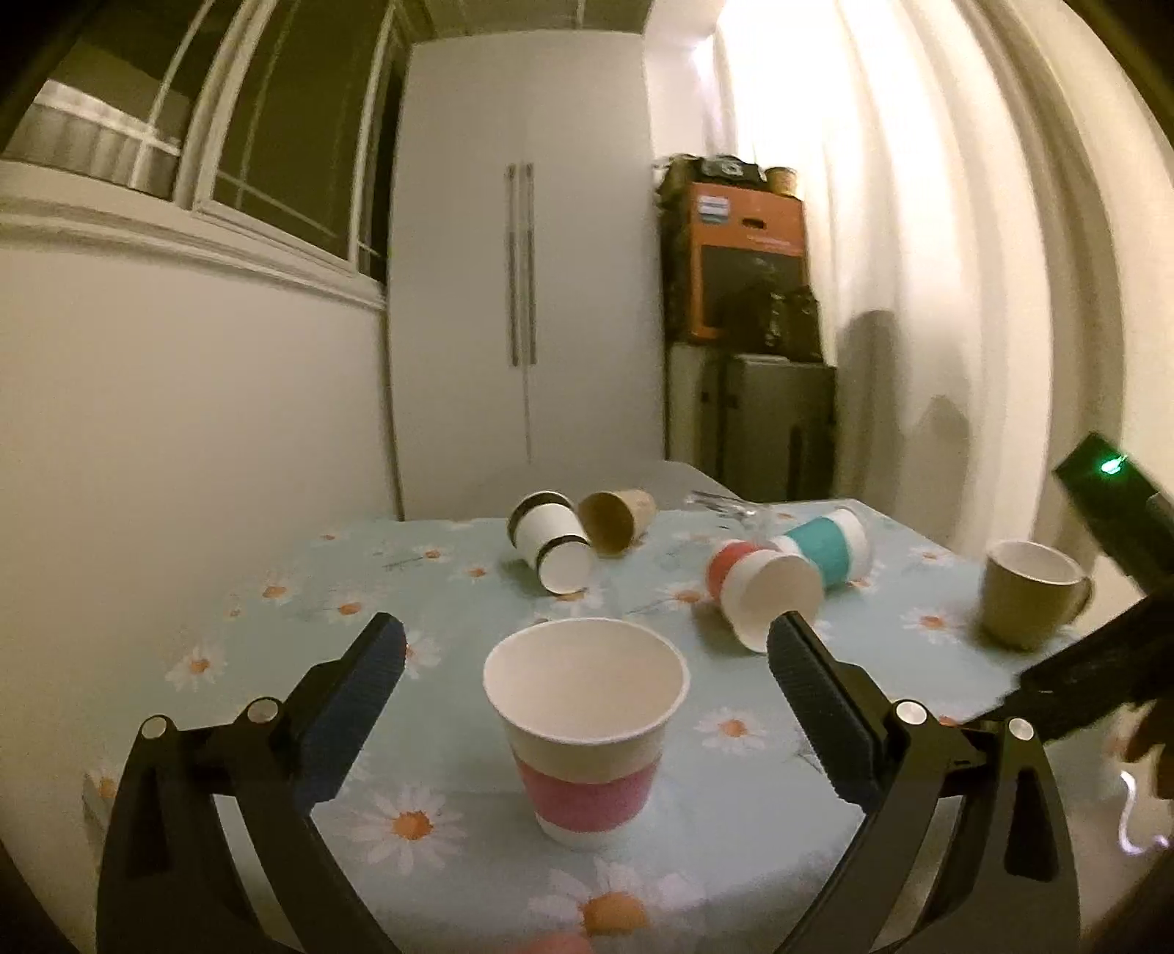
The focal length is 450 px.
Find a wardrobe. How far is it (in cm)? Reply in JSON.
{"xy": [523, 286], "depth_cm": 148.8}
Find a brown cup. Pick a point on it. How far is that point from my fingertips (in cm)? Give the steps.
Where the fingertips would meet: at (588, 609), depth ~ 13.1 cm
Brown cup: at (617, 518), depth ~ 47.1 cm
Forward = object depth - fingertip depth = 47.1 - 13.1 = 34.0 cm
Right of the fingertips ~ 2.9 cm
Down from the fingertips ~ -0.6 cm
Distance = sqrt(forward**2 + right**2 + down**2) = sqrt(34.0**2 + 2.9**2 + (-0.6)**2) = 34.1 cm
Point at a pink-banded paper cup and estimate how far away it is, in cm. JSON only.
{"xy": [585, 697], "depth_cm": 15.9}
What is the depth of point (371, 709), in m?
0.083
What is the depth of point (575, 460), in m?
1.668
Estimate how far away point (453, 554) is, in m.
0.489
